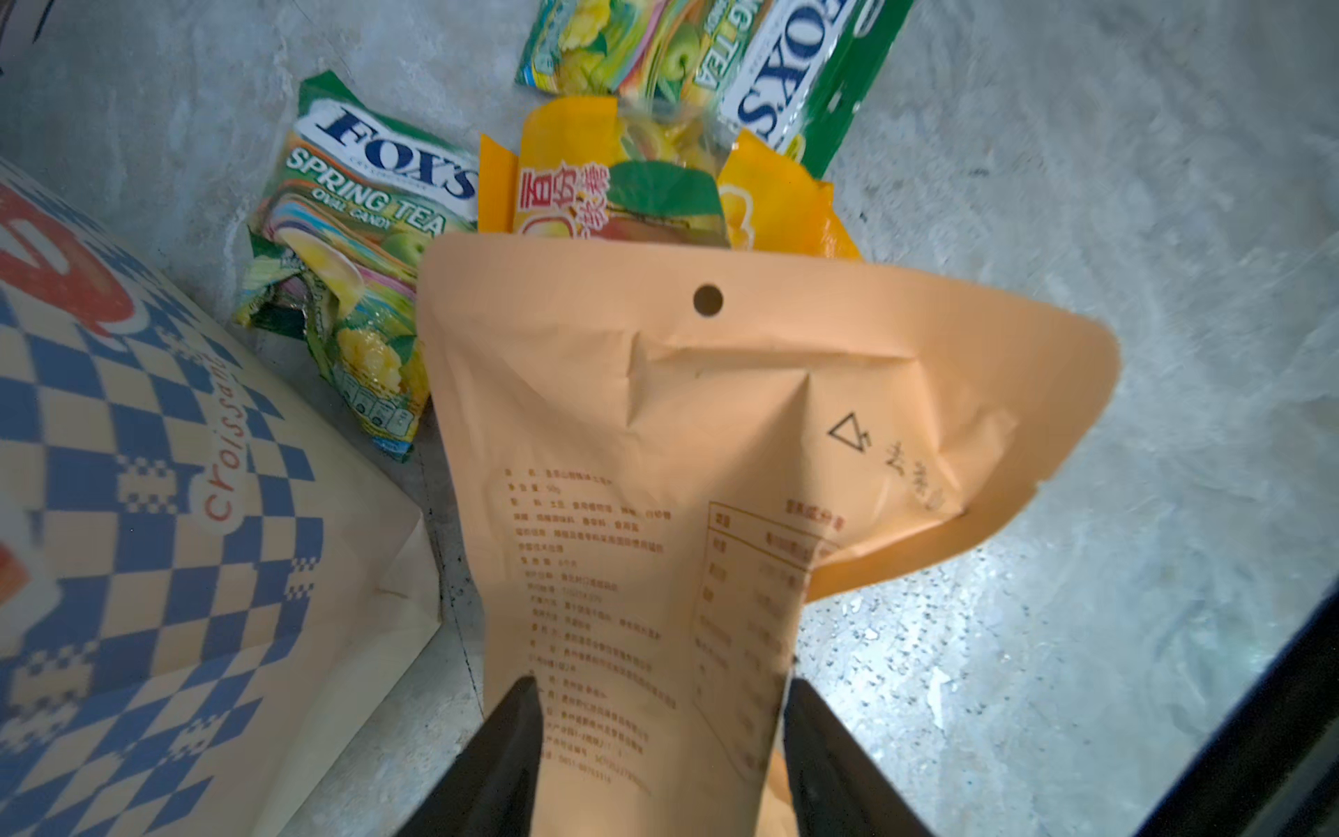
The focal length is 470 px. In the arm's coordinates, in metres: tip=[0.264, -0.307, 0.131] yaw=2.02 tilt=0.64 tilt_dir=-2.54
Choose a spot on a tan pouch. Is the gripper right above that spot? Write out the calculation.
Tan pouch: pixel (724, 434)
Where the gripper would land: (686, 596)
Offset right in the picture: about 0.016 m
Offset up in the picture: about 0.051 m
Picture right, in the arm's axes = (cos(yaw), sin(yaw)) = (cos(2.02), sin(2.02)) = (-0.434, 0.901)
Picture up, in the arm's axes = (-sin(yaw), cos(yaw)) = (-0.901, -0.434)
Move = offset right * picture right + offset up * picture up = 0.016 * (-0.434, 0.901) + 0.051 * (-0.901, -0.434) = (-0.053, -0.008) m
New position = tip + move = (0.264, -0.307) + (-0.053, -0.008) = (0.211, -0.315) m
Length of the move = sqrt((-0.053)^2 + (-0.008)^2) = 0.054 m
Lined up (within 0.02 m)? 0.054 >= 0.02, so no
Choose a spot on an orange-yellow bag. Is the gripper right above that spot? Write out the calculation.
Orange-yellow bag: pixel (572, 166)
Where the gripper would land: (686, 596)
Offset right in the picture: about -0.036 m
Offset up in the picture: about 0.155 m
Picture right, in the arm's axes = (cos(yaw), sin(yaw)) = (cos(2.02), sin(2.02)) = (-0.434, 0.901)
Picture up, in the arm's axes = (-sin(yaw), cos(yaw)) = (-0.901, -0.434)
Move = offset right * picture right + offset up * picture up = -0.036 * (-0.434, 0.901) + 0.155 * (-0.901, -0.434) = (-0.124, -0.100) m
New position = tip + move = (0.264, -0.307) + (-0.124, -0.100) = (0.140, -0.407) m
Length of the move = sqrt((-0.124)^2 + (-0.100)^2) = 0.159 m
Lined up (within 0.02 m)? 0.159 >= 0.02, so no
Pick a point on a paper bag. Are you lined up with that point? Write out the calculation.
Paper bag: pixel (145, 508)
Where the gripper would land: (686, 596)
Offset right in the picture: about -0.115 m
Offset up in the picture: about 0.037 m
Picture right, in the arm's axes = (cos(yaw), sin(yaw)) = (cos(2.02), sin(2.02)) = (-0.434, 0.901)
Picture up, in the arm's axes = (-sin(yaw), cos(yaw)) = (-0.901, -0.434)
Move = offset right * picture right + offset up * picture up = -0.115 * (-0.434, 0.901) + 0.037 * (-0.901, -0.434) = (0.017, -0.120) m
New position = tip + move = (0.264, -0.307) + (0.017, -0.120) = (0.281, -0.427) m
Length of the move = sqrt(0.017^2 + (-0.120)^2) = 0.121 m
Lined up (within 0.02 m)? 0.121 >= 0.02, so no
